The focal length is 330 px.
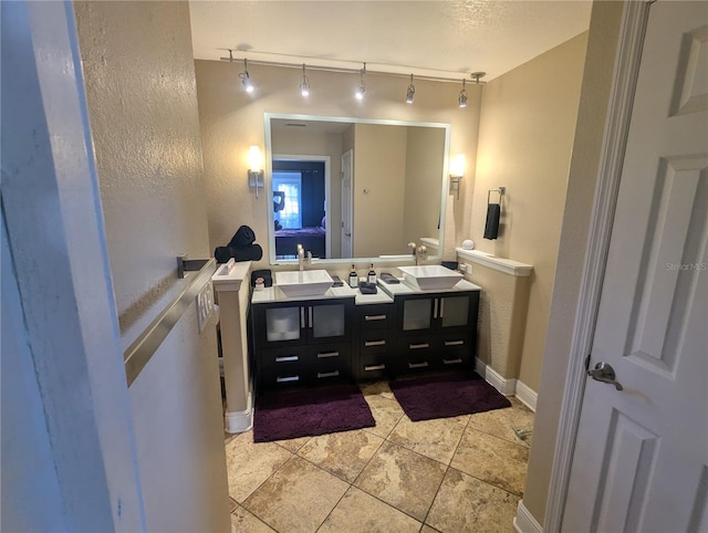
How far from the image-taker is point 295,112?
106 inches

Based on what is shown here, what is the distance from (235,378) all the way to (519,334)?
2163mm

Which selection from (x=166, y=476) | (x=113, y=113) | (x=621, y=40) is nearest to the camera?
(x=113, y=113)

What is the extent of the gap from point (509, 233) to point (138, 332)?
270 cm

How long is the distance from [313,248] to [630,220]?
235cm

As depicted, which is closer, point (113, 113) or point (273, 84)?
point (113, 113)

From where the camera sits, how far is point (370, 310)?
269 centimetres

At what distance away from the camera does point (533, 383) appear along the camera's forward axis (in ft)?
8.18

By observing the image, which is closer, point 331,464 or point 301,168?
point 331,464

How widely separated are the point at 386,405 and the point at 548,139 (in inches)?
88.6

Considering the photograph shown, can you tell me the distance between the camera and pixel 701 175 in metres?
0.85

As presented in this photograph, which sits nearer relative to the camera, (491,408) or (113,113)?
(113,113)

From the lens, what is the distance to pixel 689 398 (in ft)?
2.89

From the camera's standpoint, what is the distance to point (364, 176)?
9.90 feet

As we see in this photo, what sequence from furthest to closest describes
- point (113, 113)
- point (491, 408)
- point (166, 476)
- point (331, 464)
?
1. point (491, 408)
2. point (331, 464)
3. point (166, 476)
4. point (113, 113)

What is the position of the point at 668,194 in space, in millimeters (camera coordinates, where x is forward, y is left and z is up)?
(924, -892, 205)

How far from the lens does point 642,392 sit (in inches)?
39.5

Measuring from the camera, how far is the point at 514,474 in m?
1.91

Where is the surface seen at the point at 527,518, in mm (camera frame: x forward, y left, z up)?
(1536, -816, -1186)

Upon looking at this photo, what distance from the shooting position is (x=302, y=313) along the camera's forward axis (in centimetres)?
255

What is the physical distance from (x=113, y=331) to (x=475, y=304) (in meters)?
2.87

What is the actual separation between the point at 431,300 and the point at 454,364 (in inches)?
26.0

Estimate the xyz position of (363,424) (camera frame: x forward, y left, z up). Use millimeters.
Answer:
(2295, -66, -1110)
